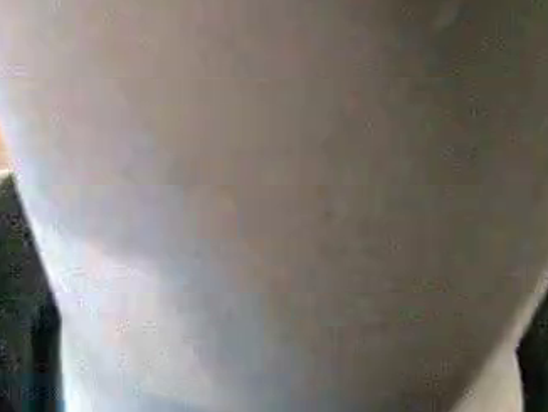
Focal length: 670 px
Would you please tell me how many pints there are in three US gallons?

There are 24 US pints in three US gallons.

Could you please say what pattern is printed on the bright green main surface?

The main surface is actually a greyish beige rather than bright green, and no printed pattern can be seen on it.

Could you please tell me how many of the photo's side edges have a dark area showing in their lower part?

Two of them do, the left and the right.

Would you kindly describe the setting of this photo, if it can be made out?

The setting can't be made out, because something close and blurry blocks most of the view.

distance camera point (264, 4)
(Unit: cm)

~4.1 cm

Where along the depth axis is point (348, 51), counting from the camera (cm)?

~4.3 cm

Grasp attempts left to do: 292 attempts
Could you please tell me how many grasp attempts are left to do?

292 attempts

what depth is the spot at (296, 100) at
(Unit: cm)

~4.5 cm

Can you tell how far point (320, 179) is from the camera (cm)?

~4.9 cm

